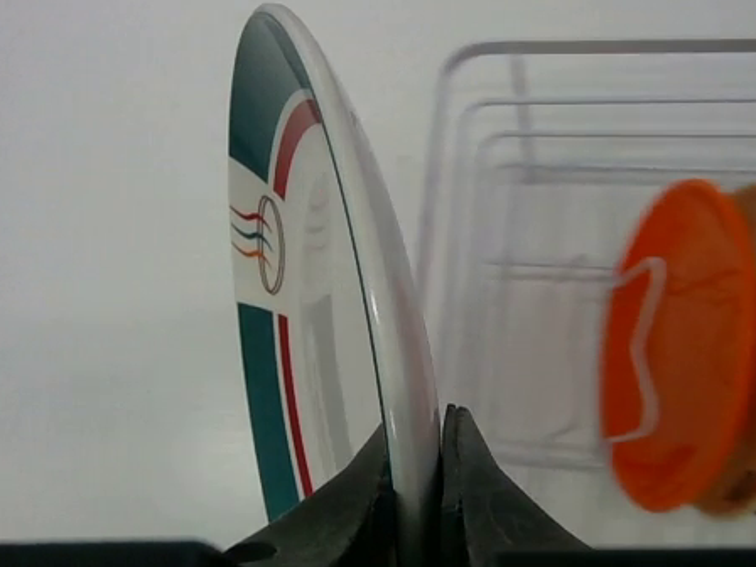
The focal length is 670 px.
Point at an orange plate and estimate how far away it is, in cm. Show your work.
Pixel: (704, 338)
Edges: (670, 508), (692, 181)
Apparent size = √((692 - 670)² + (508 - 181)²) = 328 px
Actual size ≈ 14.3 cm
Distance from the camera = focal length · actual size / apparent size = 670 · 14.3 / 328 = 29.2 cm
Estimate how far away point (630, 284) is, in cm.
35.1
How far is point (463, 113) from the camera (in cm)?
44.0
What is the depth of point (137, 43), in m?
0.507
